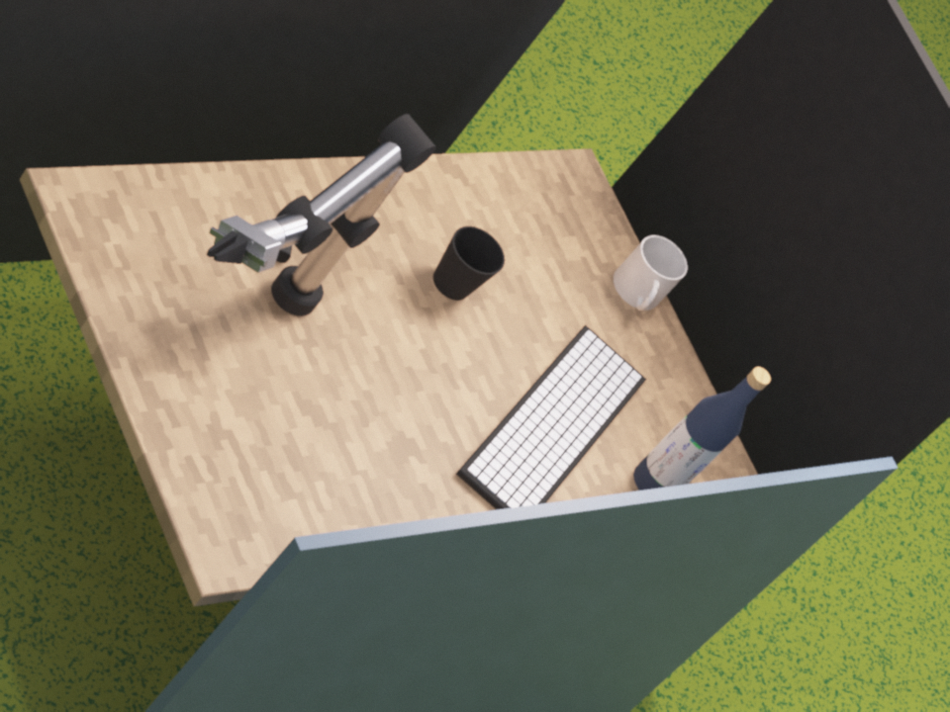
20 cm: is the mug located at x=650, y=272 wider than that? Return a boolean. False
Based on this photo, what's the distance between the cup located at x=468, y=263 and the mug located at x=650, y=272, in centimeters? 31
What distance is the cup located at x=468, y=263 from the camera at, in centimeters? 445
